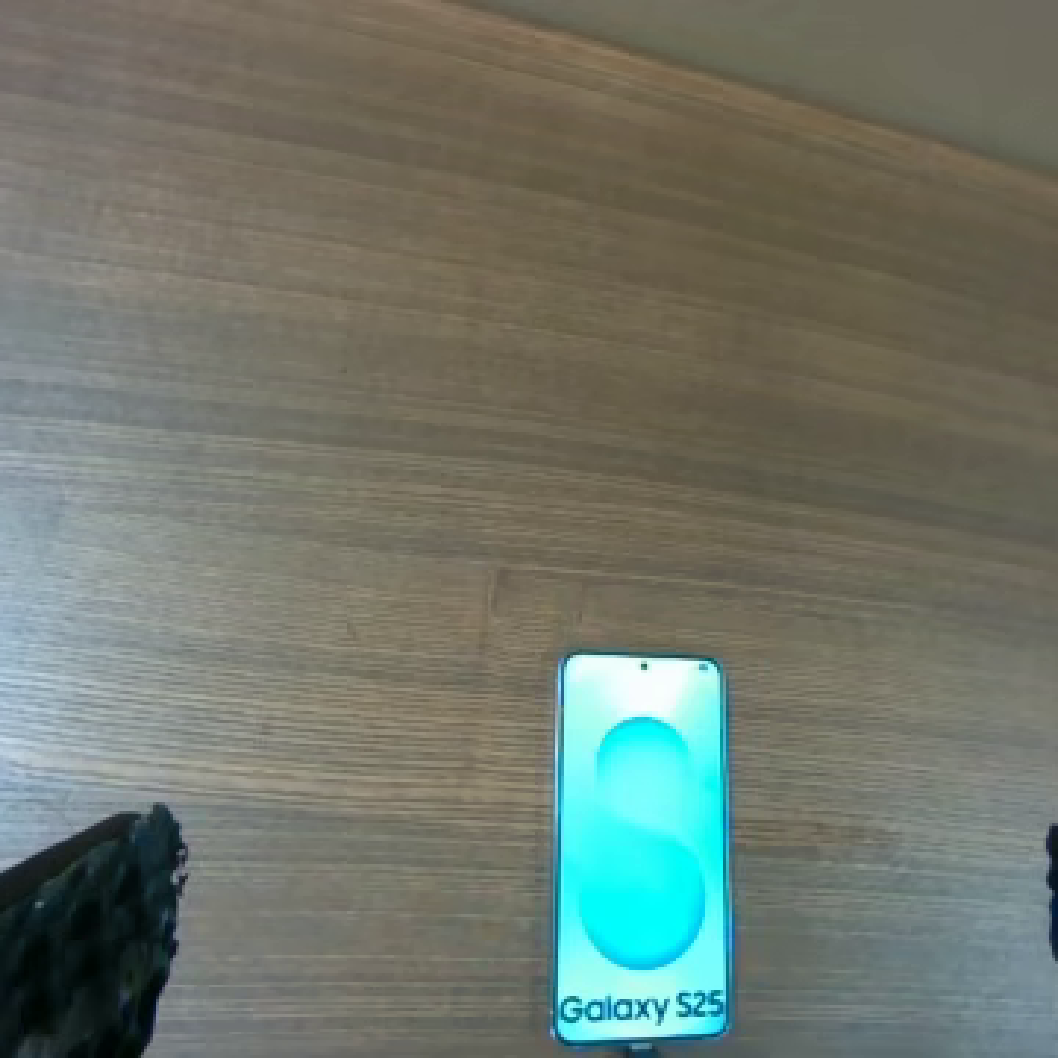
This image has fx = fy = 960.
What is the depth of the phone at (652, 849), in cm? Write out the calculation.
Actual size ~ 6.9 cm
Endpoints: (553, 849), (727, 849)
Apparent size = 727 - 553 = 174 px
Depth = focal length * actual size / apparent size = 960 * 6.9 / 174 = 38.1 cm
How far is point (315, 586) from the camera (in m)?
0.37
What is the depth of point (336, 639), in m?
0.37
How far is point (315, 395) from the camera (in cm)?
39.2
